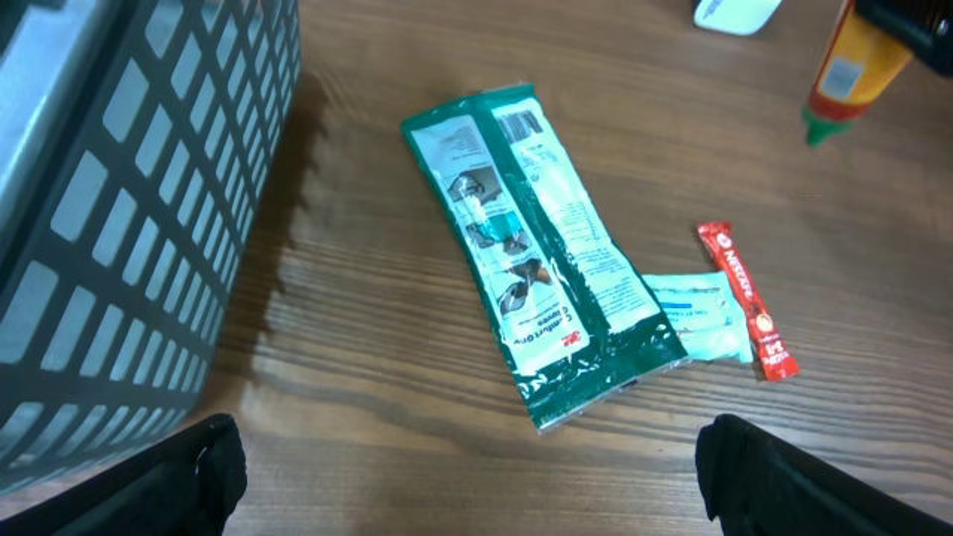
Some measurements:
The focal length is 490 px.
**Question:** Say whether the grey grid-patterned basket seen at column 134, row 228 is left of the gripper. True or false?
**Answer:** True.

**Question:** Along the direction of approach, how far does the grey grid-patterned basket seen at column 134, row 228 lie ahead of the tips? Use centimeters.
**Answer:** 11.2 centimeters along the approach axis.

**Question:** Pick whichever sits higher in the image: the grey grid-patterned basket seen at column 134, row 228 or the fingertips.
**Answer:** In the image, the grey grid-patterned basket seen at column 134, row 228 appears higher than the fingertips.

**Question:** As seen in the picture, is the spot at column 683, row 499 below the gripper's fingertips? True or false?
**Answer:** True.

